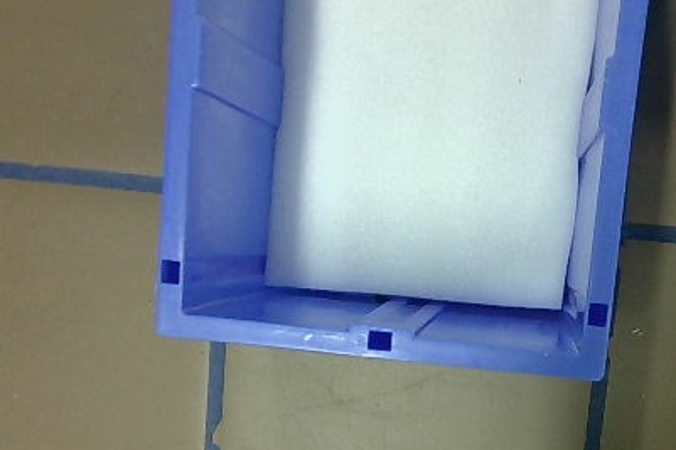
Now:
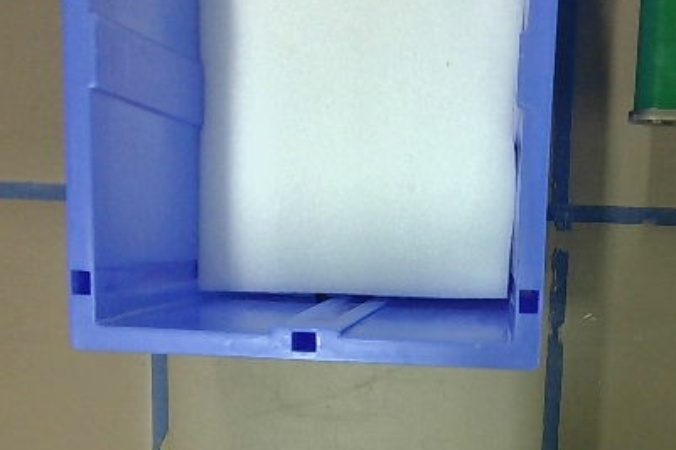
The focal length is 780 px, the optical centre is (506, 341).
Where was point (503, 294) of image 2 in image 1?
[557, 305]
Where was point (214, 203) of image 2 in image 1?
[286, 201]
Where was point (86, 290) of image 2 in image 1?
[175, 280]
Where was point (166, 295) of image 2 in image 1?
[238, 288]
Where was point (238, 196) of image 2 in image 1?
[309, 196]
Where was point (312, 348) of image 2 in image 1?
[387, 347]
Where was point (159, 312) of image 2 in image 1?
[234, 304]
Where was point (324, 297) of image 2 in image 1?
[384, 298]
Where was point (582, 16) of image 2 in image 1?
[649, 41]
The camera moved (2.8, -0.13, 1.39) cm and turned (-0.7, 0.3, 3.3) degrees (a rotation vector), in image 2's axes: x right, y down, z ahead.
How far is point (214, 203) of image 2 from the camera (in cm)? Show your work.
Same point in image 1: (286, 201)
Lens distortion: small
Without the rotation = (286, 201) rotated by (0.7, -0.3, -3.3) degrees = (273, 204)
Disparity in x = 273 - 214 = 59 px
Pixels from centre = 273 - 506 = -233 px
Depth = (focal length × move right - pixels from centre × move ahead) / disparity = (780 × 2.8 - (-233) × 1.39) / 59 = (2184 - (-323.87)) / 59 = 2507.87 / 59 = 42.5 cm
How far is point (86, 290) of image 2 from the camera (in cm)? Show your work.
Same point in image 1: (175, 280)
Lens distortion: small
Without the rotation = (175, 280) rotated by (0.7, -0.3, -3.3) degrees = (167, 290)
Disparity in x = 167 - 86 = 81 px
Pixels from centre = 167 - 506 = -339 px
Depth = (focal length × move right - pixels from centre × move ahead) / disparity = (780 × 2.8 - (-339) × 1.39) / 81 = (2184 - (-471.21)) / 81 = 2655.21 / 81 = 32.8 cm
